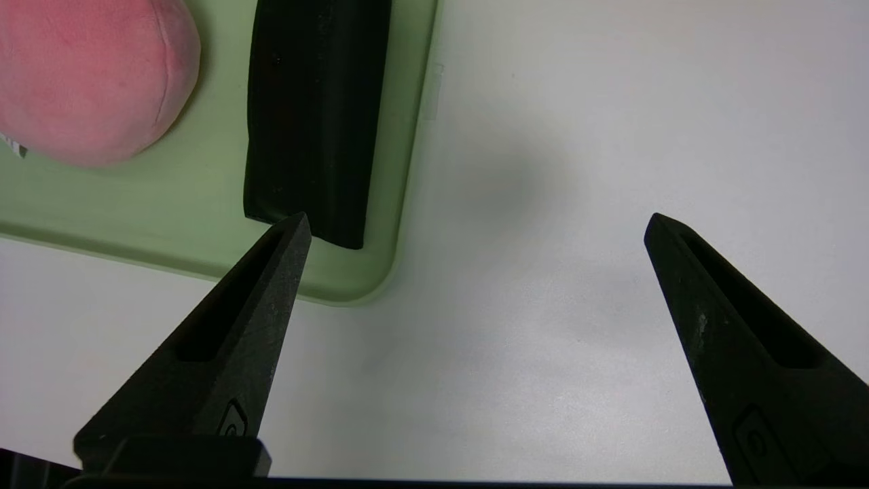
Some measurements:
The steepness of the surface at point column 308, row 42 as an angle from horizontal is 12°.
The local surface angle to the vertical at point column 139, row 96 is 17°.
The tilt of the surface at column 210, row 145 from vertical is 90°.
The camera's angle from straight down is 8°.
